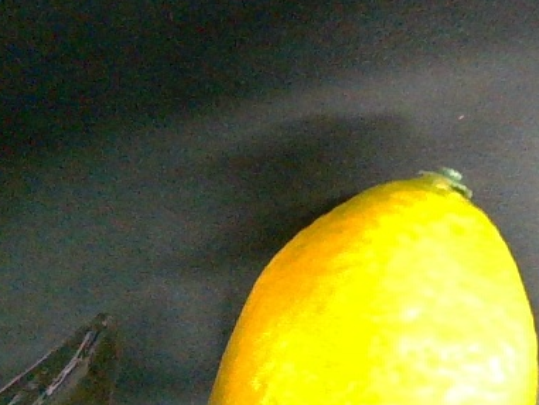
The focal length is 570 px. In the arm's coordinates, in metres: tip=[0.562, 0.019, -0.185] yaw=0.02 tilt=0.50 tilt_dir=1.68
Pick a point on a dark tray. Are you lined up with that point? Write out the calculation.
Dark tray: at (270, 31)
Spot straight below the gripper: (341, 335)
Error right in the picture ≈ -0.016 m
Error up in the picture ≈ 0.060 m
Picture right, in the arm's axes = (cos(yaw), sin(yaw)) = (cos(0.02), sin(0.02)) = (1.000, 0.020)
Picture up, in the arm's axes = (-sin(yaw), cos(yaw)) = (-0.020, 1.000)
Move = error right × picture right + error up × picture up = -0.016 × (1.000, 0.020) + 0.060 × (-0.020, 1.000) = (-0.017, 0.060) m
Target = tip + move = (0.562, 0.019) + (-0.017, 0.060) = (0.545, 0.079) m
Length of the move = √((-0.017)² + 0.060²) = 0.062 m
Lined up (within 0.02 m)? 0.062 ≥ 0.02, so no
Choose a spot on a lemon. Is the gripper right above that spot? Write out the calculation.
Lemon: at (377, 358)
Spot straight below the gripper: (341, 335)
Error right in the picture ≈ 0.004 m
Error up in the picture ≈ 0.003 m
Picture right, in the arm's axes = (cos(yaw), sin(yaw)) = (cos(0.02), sin(0.02)) = (1.000, 0.020)
Picture up, in the arm's axes = (-sin(yaw), cos(yaw)) = (-0.020, 1.000)
Move = error right × picture right + error up × picture up = 0.004 × (1.000, 0.020) + 0.003 × (-0.020, 1.000) = (0.004, 0.003) m
Target = tip + move = (0.562, 0.019) + (0.004, 0.003) = (0.566, 0.022) m
Length of the move = √(0.004² + 0.003²) = 0.005 m
Lined up (within 0.02 m)? 0.005 < 0.02, so yes
